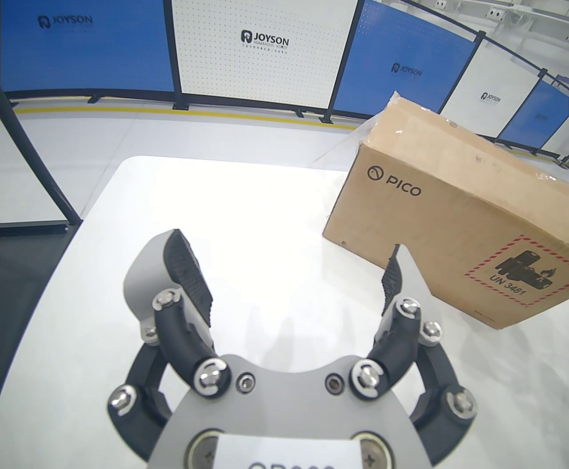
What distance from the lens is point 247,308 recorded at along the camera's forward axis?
0.841 feet

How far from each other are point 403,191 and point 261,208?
22.4 centimetres

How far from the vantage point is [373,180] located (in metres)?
0.256

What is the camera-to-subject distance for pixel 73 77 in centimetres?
152.2

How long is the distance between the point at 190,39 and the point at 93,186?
55.15 inches

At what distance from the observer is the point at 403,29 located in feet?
6.044

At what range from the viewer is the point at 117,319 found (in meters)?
0.221

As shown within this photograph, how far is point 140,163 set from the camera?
0.393 m

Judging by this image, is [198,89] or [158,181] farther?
[198,89]

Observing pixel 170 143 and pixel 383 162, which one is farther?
pixel 170 143

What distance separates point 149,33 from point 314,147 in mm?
1556

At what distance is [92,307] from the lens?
224mm

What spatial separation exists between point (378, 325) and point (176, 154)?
65.00 inches

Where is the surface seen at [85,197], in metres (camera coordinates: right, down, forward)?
(-1.092, -0.200, 1.070)

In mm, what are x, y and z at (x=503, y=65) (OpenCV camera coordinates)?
(2608, -2082, 2232)

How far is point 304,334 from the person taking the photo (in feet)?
0.808

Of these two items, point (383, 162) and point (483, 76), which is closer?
point (383, 162)

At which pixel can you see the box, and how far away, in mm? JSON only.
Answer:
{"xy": [449, 208], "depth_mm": 228}
